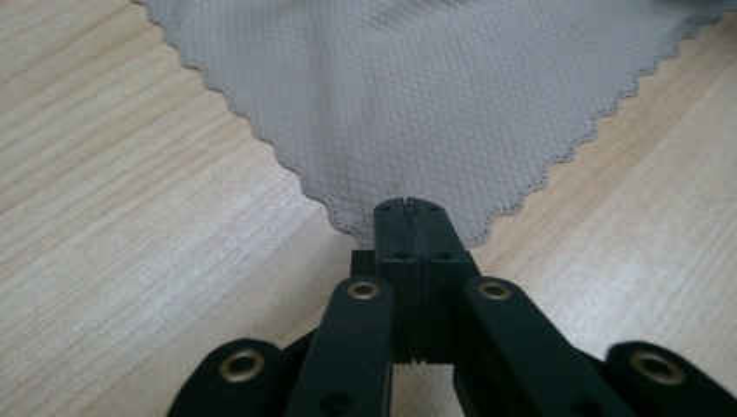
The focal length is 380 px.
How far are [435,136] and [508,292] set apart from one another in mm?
70

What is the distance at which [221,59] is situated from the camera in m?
0.138

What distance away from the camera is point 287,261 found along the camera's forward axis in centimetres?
11.1

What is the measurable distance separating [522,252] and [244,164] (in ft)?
0.300

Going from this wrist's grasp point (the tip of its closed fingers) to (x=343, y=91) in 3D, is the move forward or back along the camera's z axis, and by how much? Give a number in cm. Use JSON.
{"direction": "forward", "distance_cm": 2.1}

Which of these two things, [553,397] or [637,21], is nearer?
[553,397]

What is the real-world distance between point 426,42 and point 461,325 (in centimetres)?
11.1

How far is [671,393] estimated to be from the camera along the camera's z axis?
0.051m

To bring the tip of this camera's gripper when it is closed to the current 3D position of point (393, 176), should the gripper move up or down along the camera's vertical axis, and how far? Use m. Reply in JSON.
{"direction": "up", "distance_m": 0.018}

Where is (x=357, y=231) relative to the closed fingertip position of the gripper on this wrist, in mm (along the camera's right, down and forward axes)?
(-13, 0, 1)

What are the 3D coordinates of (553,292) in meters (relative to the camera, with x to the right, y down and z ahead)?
(0.054, 0.025, 0.110)

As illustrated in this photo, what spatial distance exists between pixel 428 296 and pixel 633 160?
98 millimetres

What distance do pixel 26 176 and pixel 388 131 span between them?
116 mm

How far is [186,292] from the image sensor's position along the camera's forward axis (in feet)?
0.350

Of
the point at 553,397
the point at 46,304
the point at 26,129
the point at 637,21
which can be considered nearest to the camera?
the point at 553,397

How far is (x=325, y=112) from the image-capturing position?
0.429 ft

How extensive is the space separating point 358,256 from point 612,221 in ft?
0.272

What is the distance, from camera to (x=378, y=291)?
0.073 meters

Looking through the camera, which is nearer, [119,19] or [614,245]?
[614,245]

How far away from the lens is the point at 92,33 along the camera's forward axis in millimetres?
140

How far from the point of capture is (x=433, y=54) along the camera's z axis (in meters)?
0.141

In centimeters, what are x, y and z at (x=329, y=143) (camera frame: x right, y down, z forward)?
(-1.3, -2.2, 12.6)

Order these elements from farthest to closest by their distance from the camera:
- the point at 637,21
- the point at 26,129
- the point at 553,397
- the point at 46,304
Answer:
the point at 637,21, the point at 26,129, the point at 46,304, the point at 553,397

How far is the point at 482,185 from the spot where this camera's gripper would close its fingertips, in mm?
32

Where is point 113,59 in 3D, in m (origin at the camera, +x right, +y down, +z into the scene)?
(-0.093, -0.054, 0.136)

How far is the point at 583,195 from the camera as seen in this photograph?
122 millimetres
